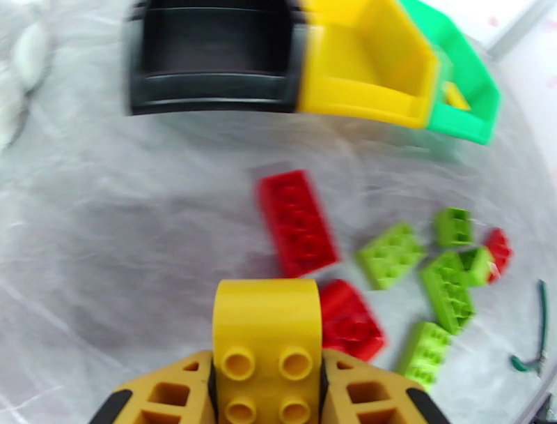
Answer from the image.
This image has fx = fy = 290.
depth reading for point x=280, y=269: 7.4 inches
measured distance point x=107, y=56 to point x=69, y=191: 5.4 inches
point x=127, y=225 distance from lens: 6.8 inches
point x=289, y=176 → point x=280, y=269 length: 2.3 inches
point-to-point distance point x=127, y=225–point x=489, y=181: 14.9 inches
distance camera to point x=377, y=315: 7.7 inches
